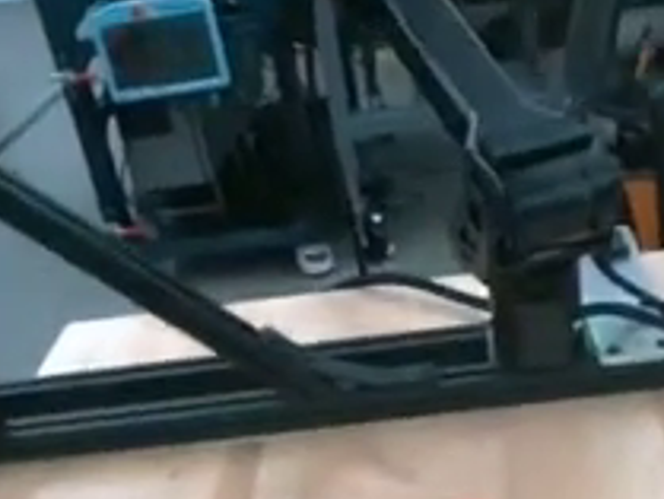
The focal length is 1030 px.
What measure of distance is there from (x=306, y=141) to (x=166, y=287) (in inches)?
92.37

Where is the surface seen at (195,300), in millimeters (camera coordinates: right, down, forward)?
(-78, 31, 611)

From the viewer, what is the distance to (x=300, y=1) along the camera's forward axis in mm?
2650

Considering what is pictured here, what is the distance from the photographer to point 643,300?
62.7cm

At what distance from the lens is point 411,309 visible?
728mm

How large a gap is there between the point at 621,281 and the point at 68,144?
11.949 ft

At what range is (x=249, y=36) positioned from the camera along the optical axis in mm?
2617

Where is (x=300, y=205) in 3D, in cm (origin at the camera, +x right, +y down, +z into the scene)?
(-8.4, -11.9, 299.5)

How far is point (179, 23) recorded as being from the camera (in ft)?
8.259

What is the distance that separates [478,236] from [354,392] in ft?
0.394

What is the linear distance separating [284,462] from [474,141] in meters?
0.213

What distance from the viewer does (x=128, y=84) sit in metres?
2.587

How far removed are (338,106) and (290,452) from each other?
2.192 meters

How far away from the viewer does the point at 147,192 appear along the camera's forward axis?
113.17 inches

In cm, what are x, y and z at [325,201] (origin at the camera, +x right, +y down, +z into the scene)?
(-1.1, -12.8, 299.0)

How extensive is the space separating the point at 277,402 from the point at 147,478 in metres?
0.089

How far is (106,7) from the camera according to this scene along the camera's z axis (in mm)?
2526

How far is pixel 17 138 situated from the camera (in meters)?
4.265
